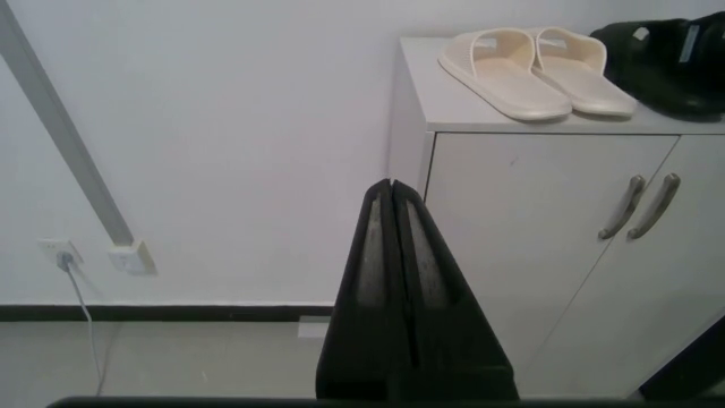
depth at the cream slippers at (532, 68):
13.9 inches
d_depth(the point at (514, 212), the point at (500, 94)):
1.9 inches
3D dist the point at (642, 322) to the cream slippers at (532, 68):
15.7 inches
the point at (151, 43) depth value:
18.7 inches
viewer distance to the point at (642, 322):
19.8 inches
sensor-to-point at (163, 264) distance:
29.0 inches
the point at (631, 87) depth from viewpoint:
13.4 inches
